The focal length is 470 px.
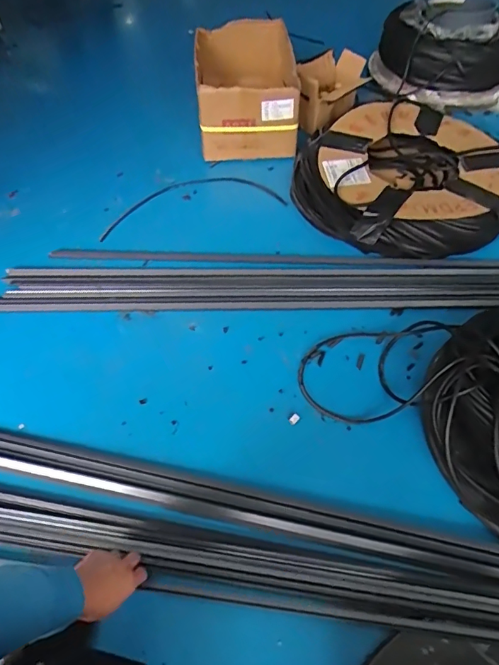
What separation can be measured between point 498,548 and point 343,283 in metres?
0.559

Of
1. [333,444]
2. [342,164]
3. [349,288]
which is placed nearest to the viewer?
[333,444]

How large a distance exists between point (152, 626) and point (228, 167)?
41.01 inches

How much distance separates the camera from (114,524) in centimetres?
73.4

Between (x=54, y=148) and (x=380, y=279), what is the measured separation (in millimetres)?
946

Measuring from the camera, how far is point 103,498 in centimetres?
74.8

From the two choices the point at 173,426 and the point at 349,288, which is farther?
the point at 349,288

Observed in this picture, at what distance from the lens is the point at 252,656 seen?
63.8 centimetres

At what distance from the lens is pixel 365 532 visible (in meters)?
0.706

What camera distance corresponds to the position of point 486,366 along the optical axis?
2.548 ft

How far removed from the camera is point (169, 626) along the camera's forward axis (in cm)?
65.2

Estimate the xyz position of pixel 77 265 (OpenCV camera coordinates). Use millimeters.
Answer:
(-380, -148, 1039)

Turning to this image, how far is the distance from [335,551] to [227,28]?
131.4cm

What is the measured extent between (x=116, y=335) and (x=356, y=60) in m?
0.987

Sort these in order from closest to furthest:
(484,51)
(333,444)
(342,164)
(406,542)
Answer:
(406,542) < (333,444) < (342,164) < (484,51)

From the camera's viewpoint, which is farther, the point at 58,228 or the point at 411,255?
the point at 58,228

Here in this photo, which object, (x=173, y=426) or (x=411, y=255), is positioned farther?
(x=411, y=255)

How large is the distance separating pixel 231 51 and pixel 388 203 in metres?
0.685

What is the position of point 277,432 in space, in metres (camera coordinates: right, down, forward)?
(0.049, 0.176, 0.828)

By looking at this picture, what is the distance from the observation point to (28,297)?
39.49 inches

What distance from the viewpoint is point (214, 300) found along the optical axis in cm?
99.4

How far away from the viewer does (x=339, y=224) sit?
1.071m

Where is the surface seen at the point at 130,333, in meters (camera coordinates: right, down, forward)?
(-0.244, 0.002, 0.962)
